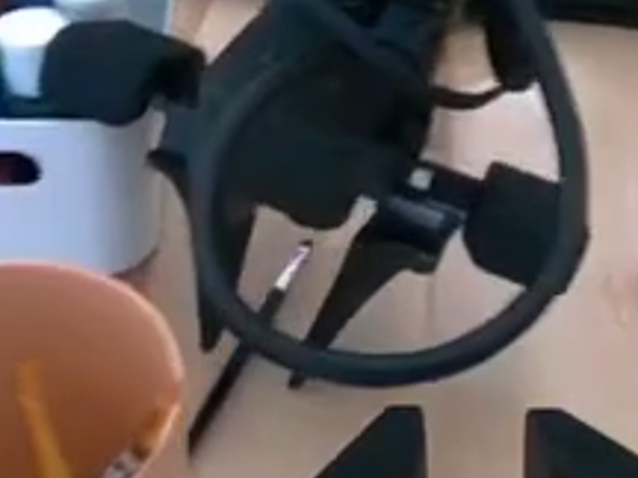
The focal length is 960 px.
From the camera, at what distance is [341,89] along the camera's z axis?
10.56 inches

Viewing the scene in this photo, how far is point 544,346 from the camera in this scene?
1.234 ft

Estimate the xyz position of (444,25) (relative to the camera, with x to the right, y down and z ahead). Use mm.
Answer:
(37, -62, 281)

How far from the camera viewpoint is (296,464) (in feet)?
1.082

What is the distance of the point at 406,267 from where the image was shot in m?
0.316

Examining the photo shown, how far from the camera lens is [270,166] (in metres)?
0.266

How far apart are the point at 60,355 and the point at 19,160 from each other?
0.549 ft

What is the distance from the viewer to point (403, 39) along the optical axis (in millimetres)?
276

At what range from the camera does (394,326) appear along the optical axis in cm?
38.3

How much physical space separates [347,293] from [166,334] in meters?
0.147

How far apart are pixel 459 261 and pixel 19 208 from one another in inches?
7.05

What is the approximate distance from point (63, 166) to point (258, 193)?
0.364ft

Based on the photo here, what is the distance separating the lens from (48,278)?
19.7 cm

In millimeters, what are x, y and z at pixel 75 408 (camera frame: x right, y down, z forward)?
(-53, 37, 213)

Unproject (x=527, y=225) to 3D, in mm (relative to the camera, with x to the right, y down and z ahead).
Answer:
(66, -4, 300)

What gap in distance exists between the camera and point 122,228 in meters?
0.385
